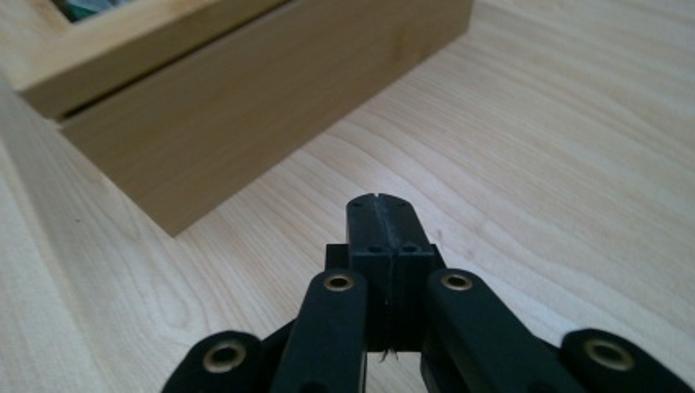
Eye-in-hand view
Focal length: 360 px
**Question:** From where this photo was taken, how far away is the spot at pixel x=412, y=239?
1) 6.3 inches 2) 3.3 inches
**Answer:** 2) 3.3 inches

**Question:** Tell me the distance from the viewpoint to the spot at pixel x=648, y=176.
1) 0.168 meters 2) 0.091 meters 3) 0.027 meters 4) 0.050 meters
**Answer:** 1) 0.168 meters

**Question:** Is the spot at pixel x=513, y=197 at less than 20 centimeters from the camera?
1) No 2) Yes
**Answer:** 2) Yes

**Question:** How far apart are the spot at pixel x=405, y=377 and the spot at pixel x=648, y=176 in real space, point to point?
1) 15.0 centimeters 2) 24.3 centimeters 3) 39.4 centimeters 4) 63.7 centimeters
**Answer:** 1) 15.0 centimeters

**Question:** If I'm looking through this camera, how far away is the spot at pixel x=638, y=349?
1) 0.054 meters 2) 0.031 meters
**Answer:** 1) 0.054 meters

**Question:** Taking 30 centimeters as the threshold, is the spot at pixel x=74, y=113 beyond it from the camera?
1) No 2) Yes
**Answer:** 1) No

